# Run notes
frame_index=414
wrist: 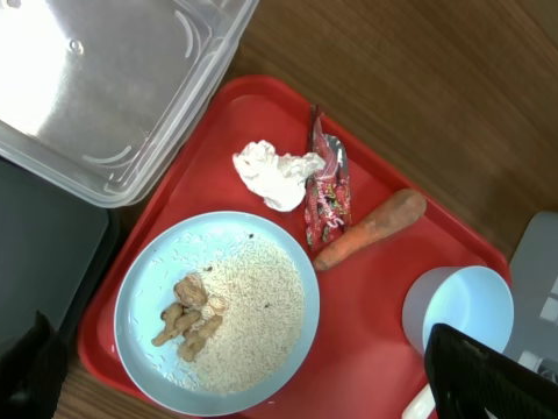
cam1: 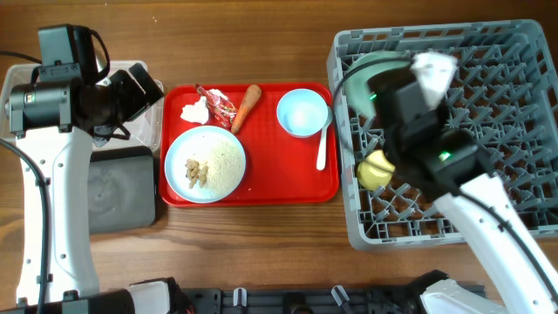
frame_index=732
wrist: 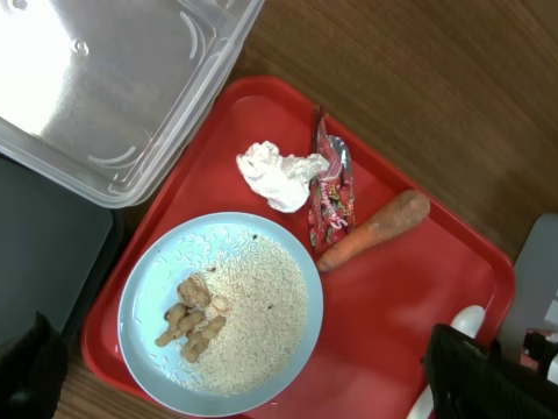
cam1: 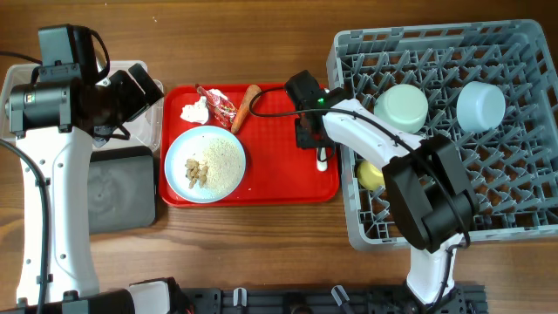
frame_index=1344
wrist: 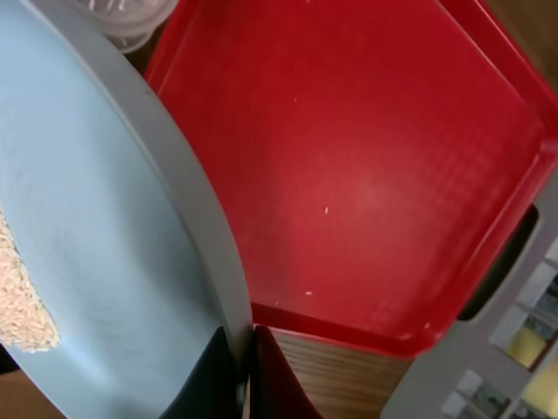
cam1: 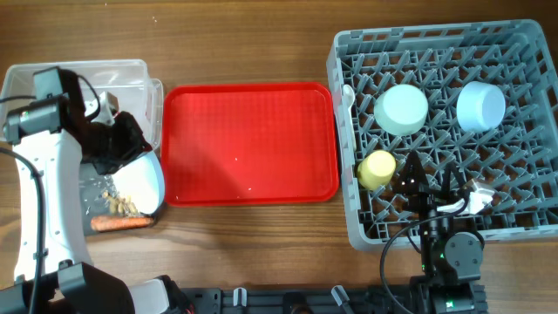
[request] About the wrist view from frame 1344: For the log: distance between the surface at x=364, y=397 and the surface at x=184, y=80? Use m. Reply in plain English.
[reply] approx 0.404 m
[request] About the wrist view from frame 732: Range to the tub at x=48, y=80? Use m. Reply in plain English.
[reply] I'd say 0.280 m.
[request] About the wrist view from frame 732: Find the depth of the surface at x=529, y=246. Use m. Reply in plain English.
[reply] About 0.482 m.
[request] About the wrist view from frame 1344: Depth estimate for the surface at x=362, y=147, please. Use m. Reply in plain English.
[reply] Looks like 0.311 m.
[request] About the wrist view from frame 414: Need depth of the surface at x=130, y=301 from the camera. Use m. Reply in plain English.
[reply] Looks like 0.310 m.
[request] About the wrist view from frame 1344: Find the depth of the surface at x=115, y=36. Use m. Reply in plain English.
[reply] I'd estimate 0.192 m.
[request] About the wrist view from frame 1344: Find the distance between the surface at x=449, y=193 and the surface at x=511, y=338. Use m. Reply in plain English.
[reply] Best guess: 0.171 m.
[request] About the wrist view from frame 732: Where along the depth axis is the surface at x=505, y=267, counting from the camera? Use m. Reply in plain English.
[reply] Depth: 0.459 m.
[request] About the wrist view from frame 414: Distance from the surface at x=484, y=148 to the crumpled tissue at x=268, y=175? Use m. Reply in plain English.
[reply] 0.282 m
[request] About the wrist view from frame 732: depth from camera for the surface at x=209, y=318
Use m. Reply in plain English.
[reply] Roughly 0.336 m.
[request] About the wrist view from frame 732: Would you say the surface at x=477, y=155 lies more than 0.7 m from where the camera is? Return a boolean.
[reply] false
